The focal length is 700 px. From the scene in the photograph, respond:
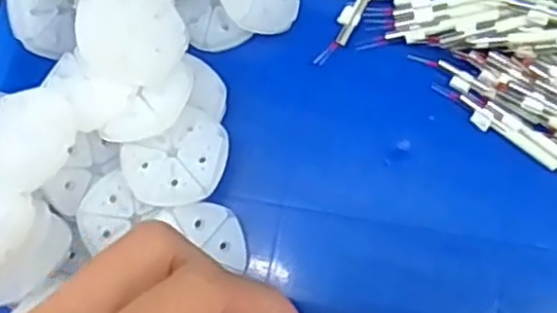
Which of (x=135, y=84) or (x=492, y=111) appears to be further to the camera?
(x=492, y=111)

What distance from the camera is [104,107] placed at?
25.3 centimetres

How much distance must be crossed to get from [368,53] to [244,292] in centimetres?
13.8

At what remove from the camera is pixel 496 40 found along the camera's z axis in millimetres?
280

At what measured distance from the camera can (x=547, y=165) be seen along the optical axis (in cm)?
27.7

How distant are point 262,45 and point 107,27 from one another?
71 mm

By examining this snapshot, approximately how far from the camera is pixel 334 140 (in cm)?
28.6

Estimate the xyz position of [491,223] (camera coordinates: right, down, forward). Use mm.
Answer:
(85, 27, 276)

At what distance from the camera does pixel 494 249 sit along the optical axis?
0.275 m

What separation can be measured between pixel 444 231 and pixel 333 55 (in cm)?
8.6

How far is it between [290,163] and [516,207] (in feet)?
0.302

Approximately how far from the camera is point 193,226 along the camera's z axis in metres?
0.266

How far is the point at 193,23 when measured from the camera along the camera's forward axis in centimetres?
29.4

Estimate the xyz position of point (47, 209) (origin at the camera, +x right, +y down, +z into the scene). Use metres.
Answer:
(-0.083, 0.019, 0.259)

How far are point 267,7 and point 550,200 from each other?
0.139 m

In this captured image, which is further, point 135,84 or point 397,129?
point 397,129

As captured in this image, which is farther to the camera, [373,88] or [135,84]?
[373,88]

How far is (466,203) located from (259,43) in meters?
0.108

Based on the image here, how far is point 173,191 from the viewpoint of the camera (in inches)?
10.13

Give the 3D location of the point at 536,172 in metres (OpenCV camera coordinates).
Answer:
(0.104, 0.007, 0.277)

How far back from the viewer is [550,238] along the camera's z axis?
27.2 cm
